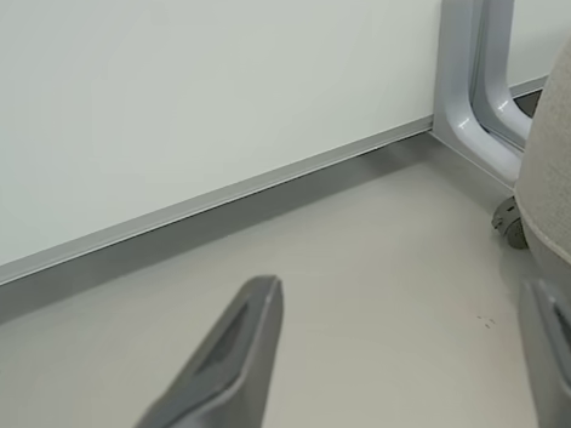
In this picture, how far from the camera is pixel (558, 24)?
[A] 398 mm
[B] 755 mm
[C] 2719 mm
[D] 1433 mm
[B] 755 mm
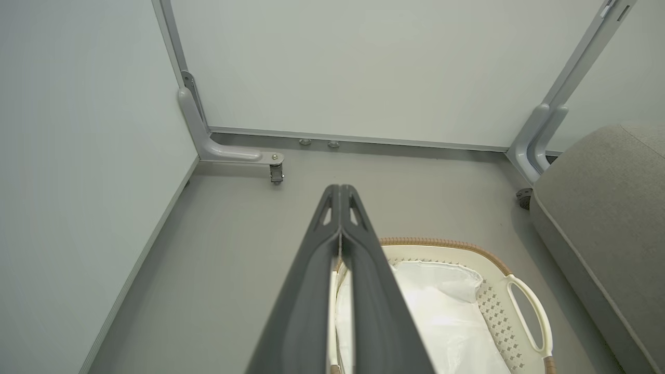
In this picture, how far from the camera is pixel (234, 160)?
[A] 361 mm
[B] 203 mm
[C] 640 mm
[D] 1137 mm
[C] 640 mm
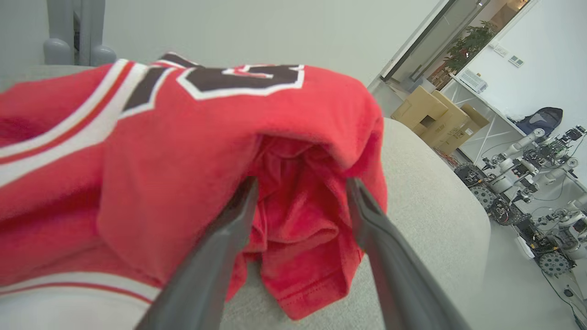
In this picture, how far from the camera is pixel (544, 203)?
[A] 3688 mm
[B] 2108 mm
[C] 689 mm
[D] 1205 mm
[B] 2108 mm
